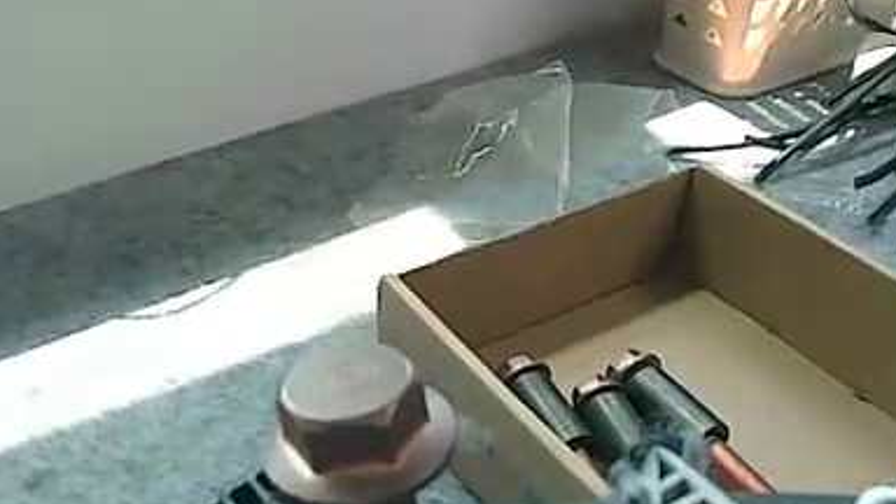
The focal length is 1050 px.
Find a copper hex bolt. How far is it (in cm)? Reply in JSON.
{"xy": [365, 432], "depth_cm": 10.8}
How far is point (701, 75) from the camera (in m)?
0.59
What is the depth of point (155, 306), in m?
0.44
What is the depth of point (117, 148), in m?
0.52
